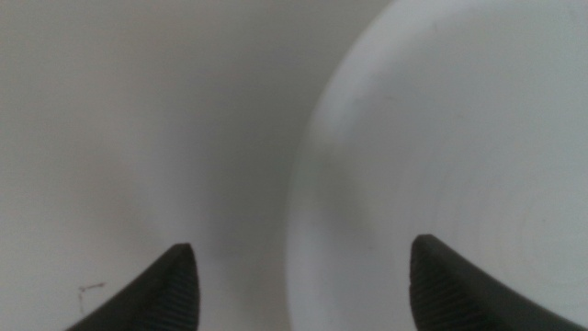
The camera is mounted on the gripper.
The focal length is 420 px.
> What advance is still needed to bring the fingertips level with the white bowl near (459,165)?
Approx. 1.2 in
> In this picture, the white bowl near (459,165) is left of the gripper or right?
Right
